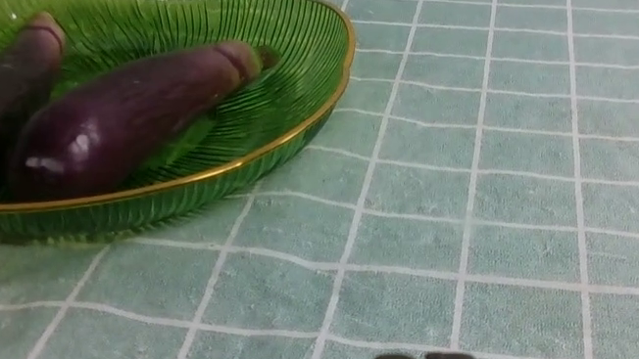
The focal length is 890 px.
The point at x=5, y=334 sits 13.1 inches from the camera.
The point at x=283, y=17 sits 19.9 inches from the camera.
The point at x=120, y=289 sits 13.8 inches from the camera.
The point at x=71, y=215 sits 13.6 inches from the camera.
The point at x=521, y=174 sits 16.1 inches from the camera.
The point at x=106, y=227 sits 14.2 inches from the camera.
